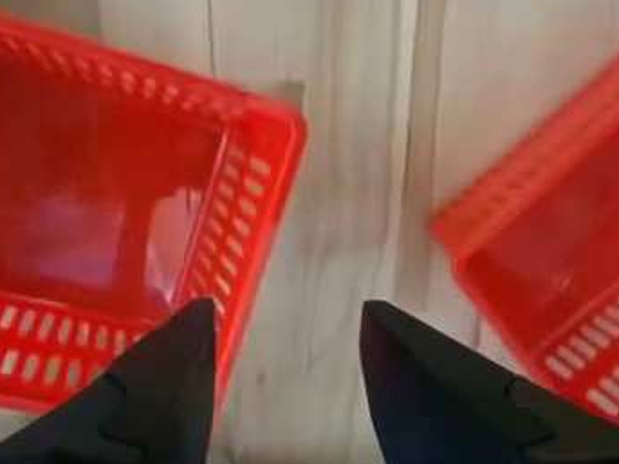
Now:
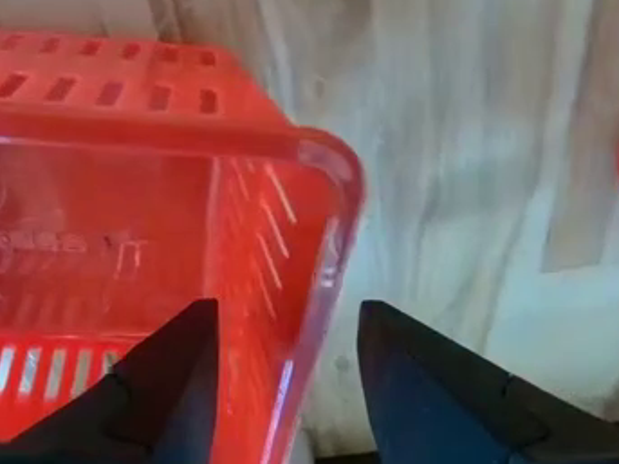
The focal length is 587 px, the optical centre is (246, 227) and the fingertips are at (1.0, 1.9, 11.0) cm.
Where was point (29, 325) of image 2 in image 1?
[50, 292]
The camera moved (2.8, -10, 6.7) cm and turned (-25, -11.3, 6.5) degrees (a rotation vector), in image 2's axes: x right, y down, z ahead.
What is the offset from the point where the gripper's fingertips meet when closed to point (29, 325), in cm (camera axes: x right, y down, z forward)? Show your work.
Match in image 1: (50, 292)
Lens distortion: small
Without the rotation = (50, 292) rotated by (25, 11.3, -6.5) degrees = (162, 47)
Disparity in y = 47 - 325 = -278 px
Pixels from centre = 47 - 227 = -180 px
Depth = (focal length * move down - pixels from centre * move ahead) / disparity = (587 * (-10) - (-180) * 6.7) / (-278) = (-5870 - (-1206)) / (-278) = -4664 / (-278) = 16.8 cm
Right of the camera = (x - centre x) * depth / focal length = (29 - 246) * 16.8 / 587 = -6.2 cm
Down from the camera = (y - centre y) * depth / focal length = (325 - 227) * 16.8 / 587 = 2.8 cm
Offset = (right, down, depth) - fingertips = (-6.2, 2.8, 16.8) - (1.0, 1.9, 11.0) = (-7.2, 0.9, 5.8) cm
Is that point where the fingertips would close? no
